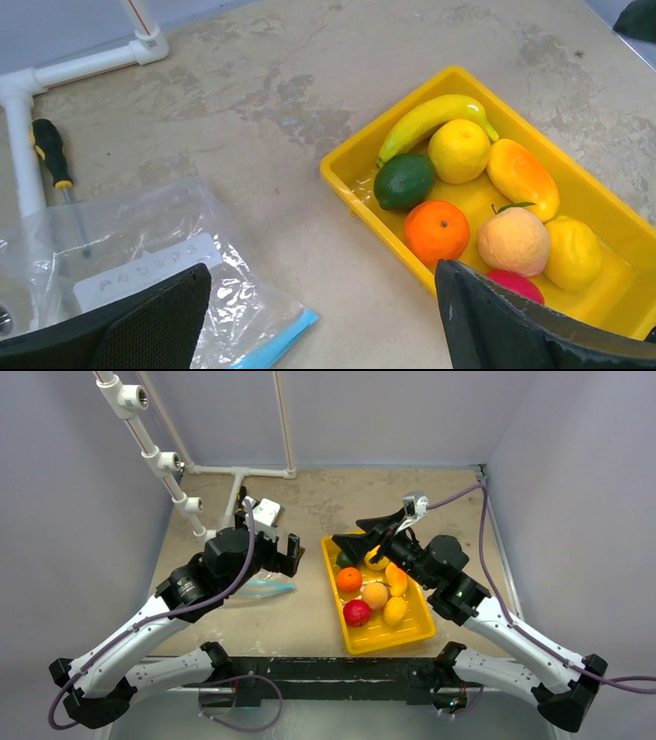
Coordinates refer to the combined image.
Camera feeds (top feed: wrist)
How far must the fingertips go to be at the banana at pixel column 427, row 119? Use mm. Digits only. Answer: 357
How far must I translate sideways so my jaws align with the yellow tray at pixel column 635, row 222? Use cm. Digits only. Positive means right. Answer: 34.2
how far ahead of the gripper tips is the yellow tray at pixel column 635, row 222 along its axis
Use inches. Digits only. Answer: 7.4
